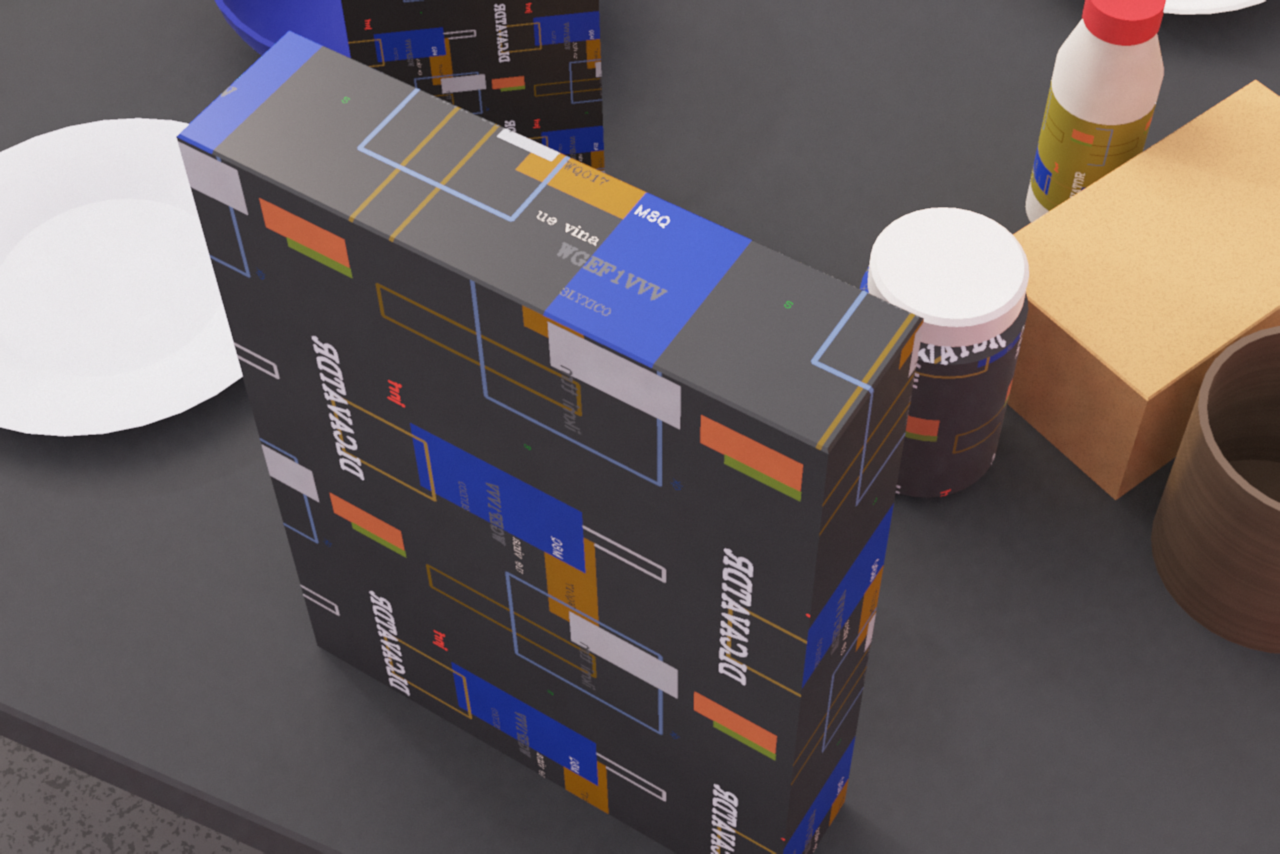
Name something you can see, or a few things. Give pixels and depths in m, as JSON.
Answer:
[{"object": "bottle", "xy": [1097, 100], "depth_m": 0.780}, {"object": "box", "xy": [1150, 289], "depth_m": 0.747}]

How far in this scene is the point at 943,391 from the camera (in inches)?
27.91

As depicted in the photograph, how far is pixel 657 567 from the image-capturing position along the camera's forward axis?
1.776 feet

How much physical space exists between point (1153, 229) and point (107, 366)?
0.422m

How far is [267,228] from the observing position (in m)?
0.528

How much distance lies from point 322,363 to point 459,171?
0.282 ft

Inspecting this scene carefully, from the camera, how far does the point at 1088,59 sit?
0.775 m

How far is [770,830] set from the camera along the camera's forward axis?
24.55 inches

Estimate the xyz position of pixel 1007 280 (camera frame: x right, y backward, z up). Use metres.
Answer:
(0.129, -0.693, 0.051)

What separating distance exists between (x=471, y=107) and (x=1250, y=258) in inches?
11.95

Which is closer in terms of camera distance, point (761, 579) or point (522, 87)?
point (761, 579)

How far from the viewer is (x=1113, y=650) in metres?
0.728

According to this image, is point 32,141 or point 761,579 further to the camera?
point 32,141

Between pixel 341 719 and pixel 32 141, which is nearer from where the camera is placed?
pixel 341 719

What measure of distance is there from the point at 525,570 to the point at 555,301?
0.423ft

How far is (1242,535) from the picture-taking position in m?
0.684

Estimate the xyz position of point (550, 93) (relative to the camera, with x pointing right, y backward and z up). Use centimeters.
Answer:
(-3.4, -75.3, 12.7)

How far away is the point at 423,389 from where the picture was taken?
543mm
